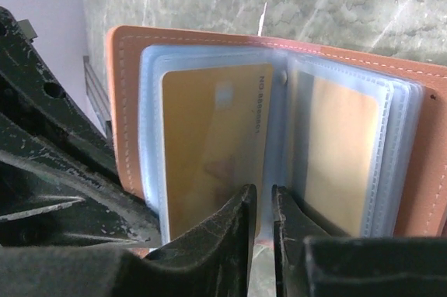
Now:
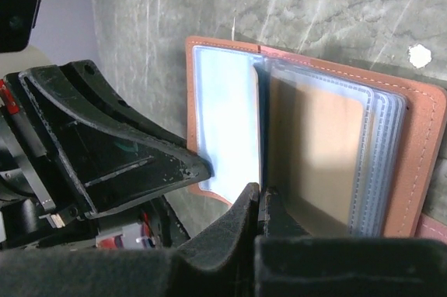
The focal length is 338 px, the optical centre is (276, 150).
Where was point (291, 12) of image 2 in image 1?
[353, 12]
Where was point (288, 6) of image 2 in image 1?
[348, 4]
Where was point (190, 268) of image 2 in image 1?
on the gripper
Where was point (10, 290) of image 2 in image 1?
on the gripper
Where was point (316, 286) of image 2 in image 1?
on the gripper
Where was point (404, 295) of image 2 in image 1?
on the gripper
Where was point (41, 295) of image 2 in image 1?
on the gripper
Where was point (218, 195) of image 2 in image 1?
hidden
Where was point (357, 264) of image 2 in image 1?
on the gripper
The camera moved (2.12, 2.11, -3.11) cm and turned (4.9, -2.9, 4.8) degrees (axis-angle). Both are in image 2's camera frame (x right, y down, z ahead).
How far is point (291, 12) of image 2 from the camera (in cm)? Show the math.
In image 1: (353, 12)
Lens distortion: small
With the camera's turn undone = (353, 12) rotated by (-4.9, 2.9, -4.8) degrees = (358, 37)
Shift in x = 358 − 291 = 67 px
Pixels from centre = 358 − 276 = 82 px
Depth = (focal length × move right − pixels from centre × move ahead) ÷ shift = (338 × 2.12 − 82 × (-3.11)) ÷ 67 = (716.56 − (-255.02)) ÷ 67 = 971.58 ÷ 67 = 14.5 cm
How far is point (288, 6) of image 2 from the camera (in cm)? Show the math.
In image 1: (348, 4)
Lens distortion: small
With the camera's turn undone = (348, 4) rotated by (-4.9, 2.9, -4.8) degrees = (352, 30)
Shift in x = 352 − 288 = 64 px
Pixels from centre = 352 − 276 = 76 px
Depth = (focal length × move right − pixels from centre × move ahead) ÷ shift = (338 × 2.12 − 76 × (-3.11)) ÷ 64 = (716.56 − (-236.36)) ÷ 64 = 952.92 ÷ 64 = 14.9 cm
